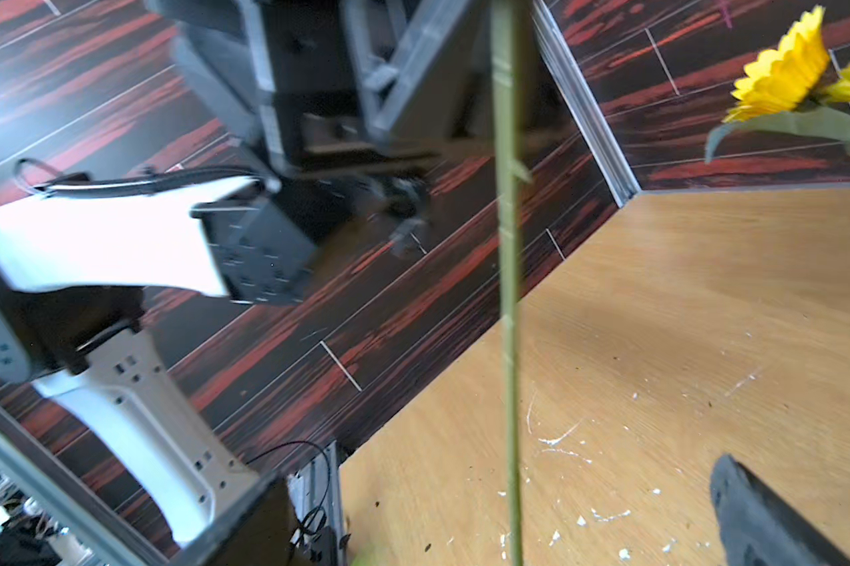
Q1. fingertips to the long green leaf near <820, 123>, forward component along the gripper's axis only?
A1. 192 mm

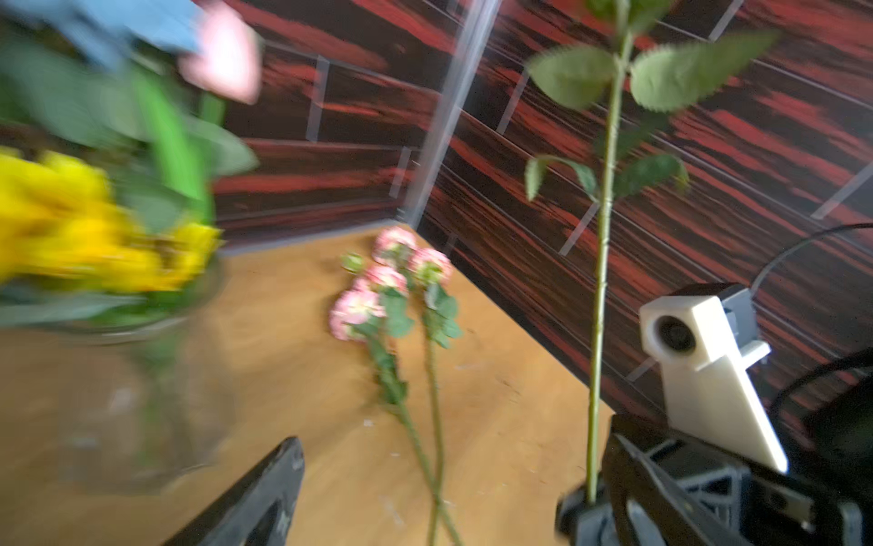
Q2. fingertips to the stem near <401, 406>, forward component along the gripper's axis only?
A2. 204 mm

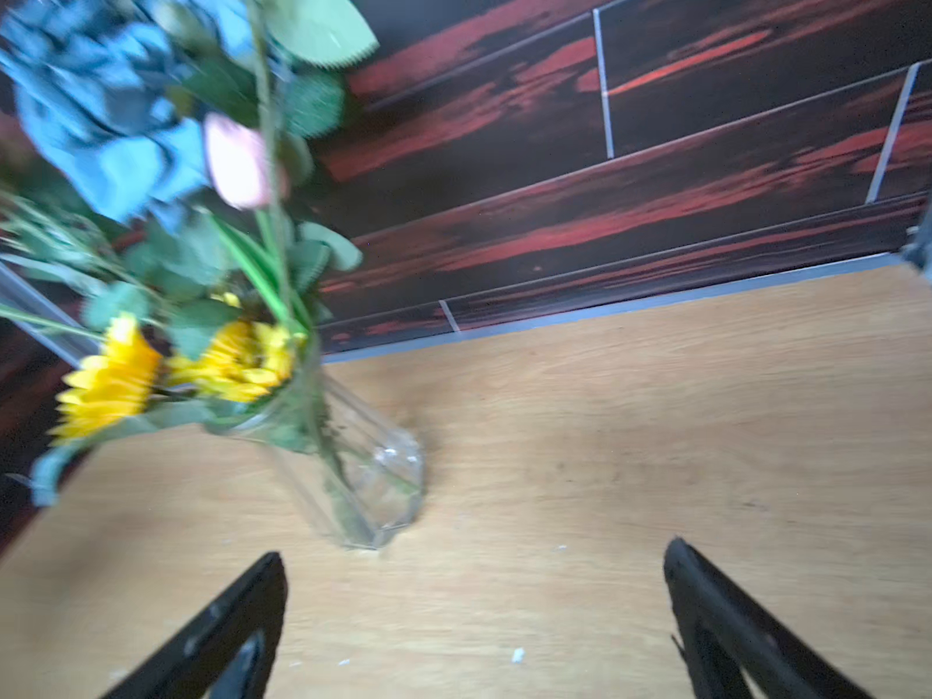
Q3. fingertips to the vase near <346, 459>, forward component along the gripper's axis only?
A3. 188 mm

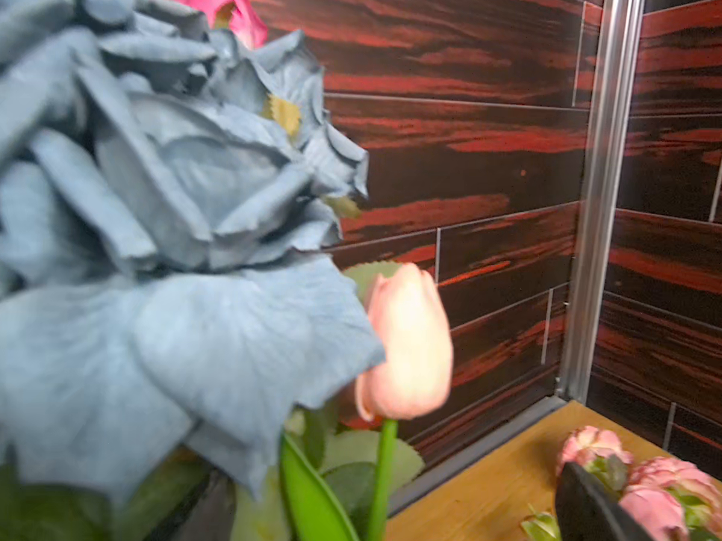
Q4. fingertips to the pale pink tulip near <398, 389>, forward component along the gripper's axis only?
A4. 23 mm

